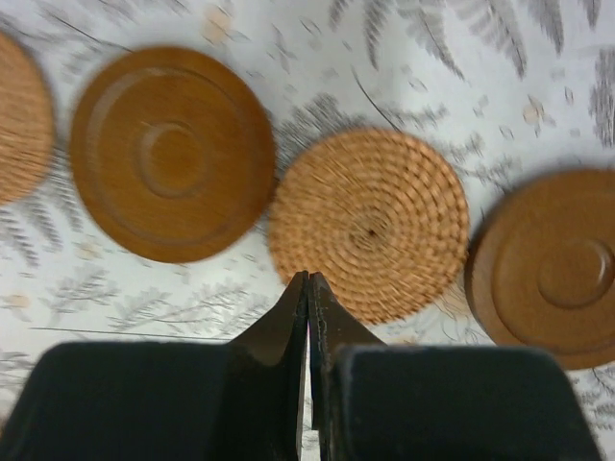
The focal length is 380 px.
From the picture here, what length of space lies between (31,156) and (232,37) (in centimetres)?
12.3

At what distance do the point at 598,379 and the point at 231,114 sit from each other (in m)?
0.25

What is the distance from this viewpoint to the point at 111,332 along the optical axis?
0.741 ft

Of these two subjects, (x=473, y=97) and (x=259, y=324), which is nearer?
(x=259, y=324)

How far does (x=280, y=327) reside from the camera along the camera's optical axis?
89 mm

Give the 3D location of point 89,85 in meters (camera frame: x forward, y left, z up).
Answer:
(0.184, 0.109, 0.074)

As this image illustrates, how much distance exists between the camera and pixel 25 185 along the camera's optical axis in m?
0.20

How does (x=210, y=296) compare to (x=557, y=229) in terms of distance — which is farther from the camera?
(x=210, y=296)

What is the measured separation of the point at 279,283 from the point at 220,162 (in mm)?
73

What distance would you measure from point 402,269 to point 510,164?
0.253ft

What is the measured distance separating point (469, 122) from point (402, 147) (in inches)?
1.44

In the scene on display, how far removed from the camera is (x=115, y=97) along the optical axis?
0.19m

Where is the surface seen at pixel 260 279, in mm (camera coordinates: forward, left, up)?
(213, 28, -25)

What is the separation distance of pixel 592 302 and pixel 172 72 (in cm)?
24.3

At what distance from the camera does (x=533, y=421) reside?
0.03m

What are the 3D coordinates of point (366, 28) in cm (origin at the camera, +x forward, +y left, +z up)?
(18.1, -2.7, 10.0)

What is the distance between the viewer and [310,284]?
127mm

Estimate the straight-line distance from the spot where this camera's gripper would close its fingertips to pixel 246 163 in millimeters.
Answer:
75

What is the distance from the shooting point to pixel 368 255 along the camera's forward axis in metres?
0.20

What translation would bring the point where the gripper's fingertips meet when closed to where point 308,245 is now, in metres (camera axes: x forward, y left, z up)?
(0.053, 0.000, 0.013)

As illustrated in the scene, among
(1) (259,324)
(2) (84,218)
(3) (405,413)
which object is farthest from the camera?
(2) (84,218)

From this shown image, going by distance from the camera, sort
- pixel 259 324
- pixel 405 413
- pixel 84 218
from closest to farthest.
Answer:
pixel 405 413 → pixel 259 324 → pixel 84 218

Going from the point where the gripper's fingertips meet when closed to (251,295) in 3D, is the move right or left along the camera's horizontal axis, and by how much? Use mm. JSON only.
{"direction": "left", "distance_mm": 33}

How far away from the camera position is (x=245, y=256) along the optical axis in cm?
21.0

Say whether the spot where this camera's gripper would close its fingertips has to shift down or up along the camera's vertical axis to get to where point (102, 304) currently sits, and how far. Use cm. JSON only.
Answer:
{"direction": "down", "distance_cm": 2.3}

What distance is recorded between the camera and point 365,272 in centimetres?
20.3
